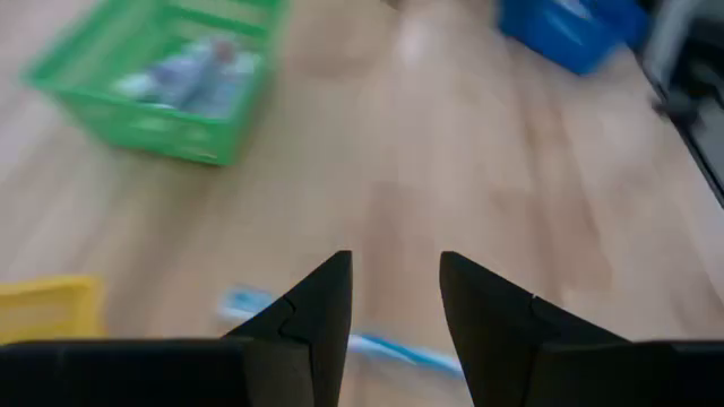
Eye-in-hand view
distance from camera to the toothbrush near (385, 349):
20 centimeters
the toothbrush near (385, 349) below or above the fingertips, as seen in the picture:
below
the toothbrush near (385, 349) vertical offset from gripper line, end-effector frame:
down 9 centimeters
